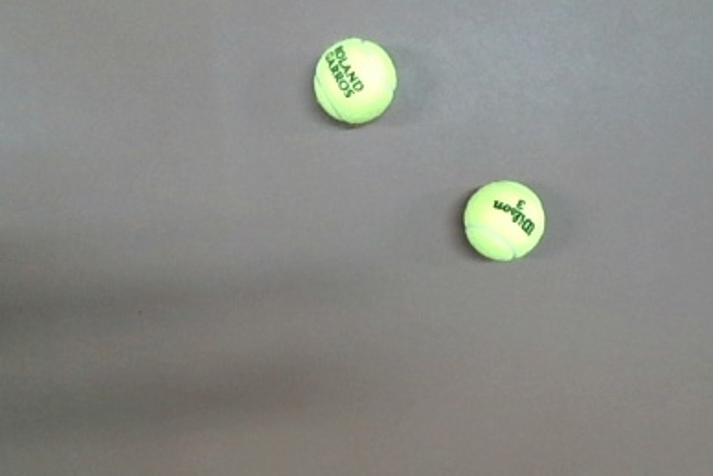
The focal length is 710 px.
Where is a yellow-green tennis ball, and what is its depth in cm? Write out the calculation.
Pixel: (357, 72)
Endpoints: (355, 39), (355, 124)
Span in pixels = 124 - 39 = 85 px
Actual span ≈ 6.7 cm
Depth = focal length × actual span / span in pixels = 710 × 6.7 / 85 = 56.0 cm
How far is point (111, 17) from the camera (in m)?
0.61
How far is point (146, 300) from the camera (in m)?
0.65
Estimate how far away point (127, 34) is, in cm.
61.5
